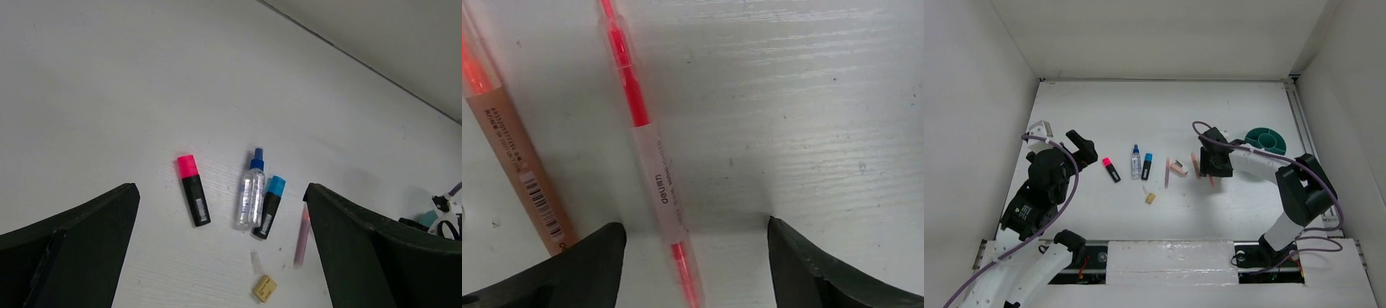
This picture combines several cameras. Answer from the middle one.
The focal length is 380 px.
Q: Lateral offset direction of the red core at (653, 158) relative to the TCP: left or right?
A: left
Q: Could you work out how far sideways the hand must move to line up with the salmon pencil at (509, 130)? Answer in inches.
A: left by 2.4 in
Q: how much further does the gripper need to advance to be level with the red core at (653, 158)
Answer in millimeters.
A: 12 mm
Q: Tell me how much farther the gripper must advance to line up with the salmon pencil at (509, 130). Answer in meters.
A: 0.012 m
